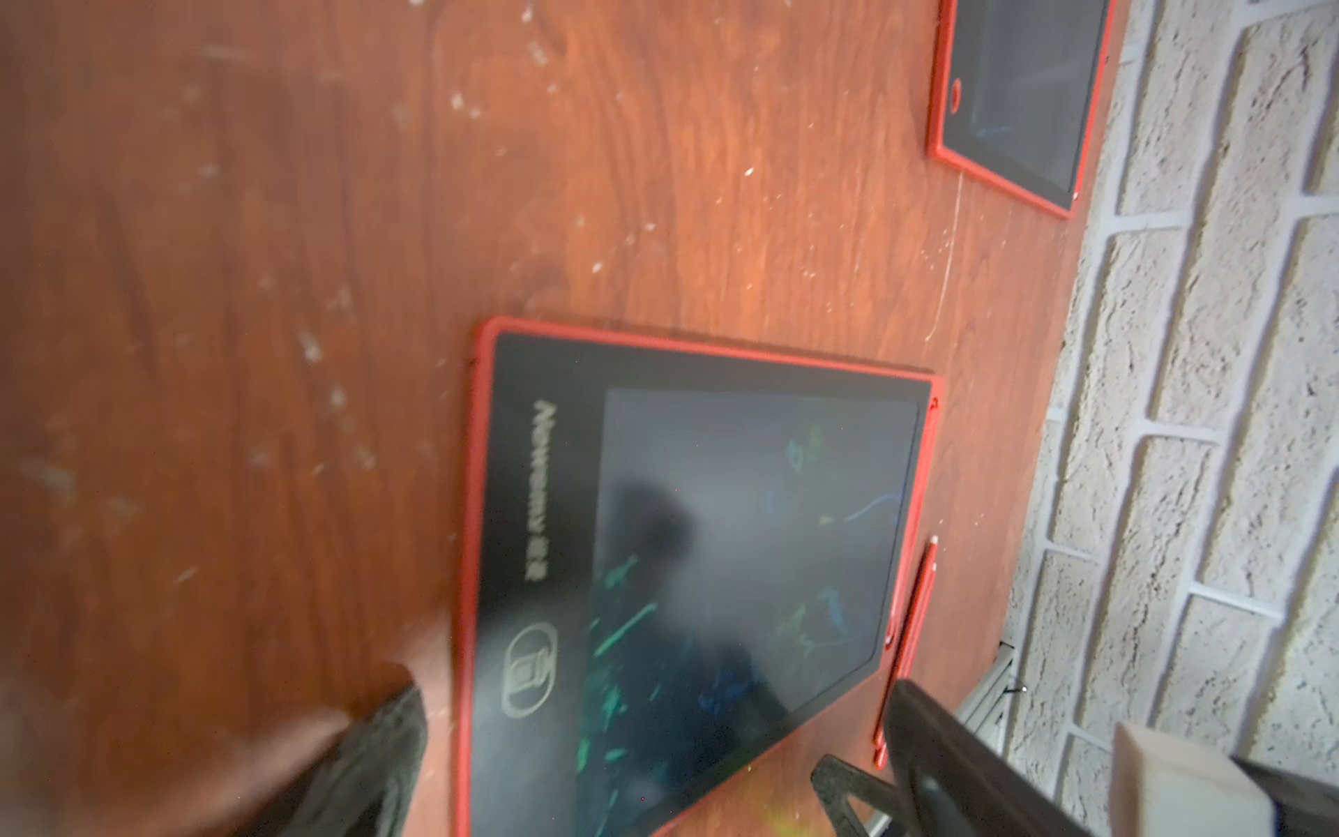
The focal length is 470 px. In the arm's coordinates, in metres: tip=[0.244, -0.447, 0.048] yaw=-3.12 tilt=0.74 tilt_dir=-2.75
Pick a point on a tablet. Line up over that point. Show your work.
Tablet: at (694, 486)
Where the gripper would land: (587, 627)
Error right in the image: about 0.036 m
Error up in the image: about 0.027 m
Image right, in the arm's axes = (cos(yaw), sin(yaw)) = (cos(-3.12), sin(-3.12)) = (-1.000, -0.022)
Image up, in the arm's axes = (-sin(yaw), cos(yaw)) = (0.022, -1.000)
Move = error right * image right + error up * image up = 0.036 * (-1.000, -0.022) + 0.027 * (0.022, -1.000) = (-0.035, -0.028) m
New position = tip + move = (0.244, -0.447) + (-0.035, -0.028) = (0.209, -0.475) m
Distance to move = sqrt((-0.035)^2 + (-0.028)^2) = 0.045 m
Already lined up (within 0.02 m)? 0.045 >= 0.02, so no
